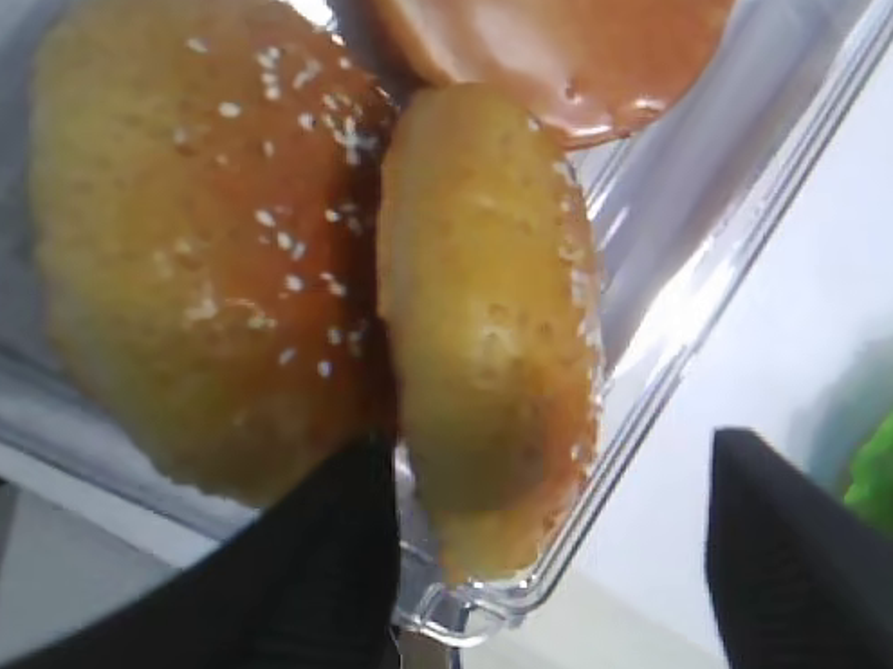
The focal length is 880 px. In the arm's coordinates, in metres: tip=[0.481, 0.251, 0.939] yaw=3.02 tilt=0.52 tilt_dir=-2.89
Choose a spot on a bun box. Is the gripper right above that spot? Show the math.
Bun box: at (814, 105)
Going straight down, the gripper lands at: (501, 490)
Gap right in the image ≈ 0.125 m
Gap up in the image ≈ 0.063 m
Image right, in the arm's axes = (cos(yaw), sin(yaw)) = (cos(3.02), sin(3.02)) = (-0.993, 0.121)
Image up, in the arm's axes = (-sin(yaw), cos(yaw)) = (-0.121, -0.993)
Move = gap right × image right + gap up × image up = 0.125 × (-0.993, 0.121) + 0.063 × (-0.121, -0.993) = (-0.132, -0.047) m
Target = tip + move = (0.481, 0.251) + (-0.132, -0.047) = (0.349, 0.204) m
Distance to move = √((-0.132)² + (-0.047)²) = 0.140 m
Lined up (within 0.02 m)? 0.140 ≥ 0.02, so no
